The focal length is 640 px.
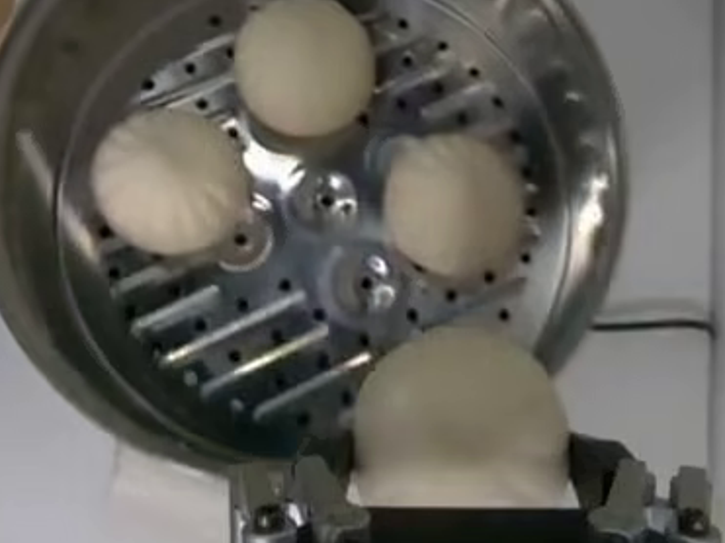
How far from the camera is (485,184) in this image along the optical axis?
0.320 m

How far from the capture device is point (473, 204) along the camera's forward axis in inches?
12.49

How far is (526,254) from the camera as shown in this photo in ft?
1.164

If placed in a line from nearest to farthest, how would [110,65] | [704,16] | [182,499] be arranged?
[182,499]
[110,65]
[704,16]

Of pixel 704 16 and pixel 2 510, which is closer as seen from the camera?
pixel 2 510

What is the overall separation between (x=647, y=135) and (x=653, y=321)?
164mm

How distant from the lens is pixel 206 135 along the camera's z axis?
33.4 cm

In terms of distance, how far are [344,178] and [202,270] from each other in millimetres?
93

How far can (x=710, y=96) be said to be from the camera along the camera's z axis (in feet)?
1.794

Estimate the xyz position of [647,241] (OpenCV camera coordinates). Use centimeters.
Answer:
(23.8, -2.5, 51.3)

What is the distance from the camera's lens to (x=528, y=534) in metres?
0.150

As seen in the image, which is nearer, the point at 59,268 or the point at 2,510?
the point at 59,268

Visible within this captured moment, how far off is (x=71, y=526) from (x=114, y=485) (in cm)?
22.6

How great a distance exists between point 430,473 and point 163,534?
150mm

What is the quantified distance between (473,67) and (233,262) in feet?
0.591

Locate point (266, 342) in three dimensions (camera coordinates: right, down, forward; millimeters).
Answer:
(-50, 38, 348)

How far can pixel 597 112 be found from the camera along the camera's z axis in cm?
29.9

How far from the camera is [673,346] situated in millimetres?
493

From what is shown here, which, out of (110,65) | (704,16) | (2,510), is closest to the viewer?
(110,65)

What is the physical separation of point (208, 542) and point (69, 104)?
241 mm

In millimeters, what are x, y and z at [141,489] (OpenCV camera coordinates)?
(-94, 93, 281)

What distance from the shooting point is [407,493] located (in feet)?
0.648

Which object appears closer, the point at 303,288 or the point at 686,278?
the point at 303,288
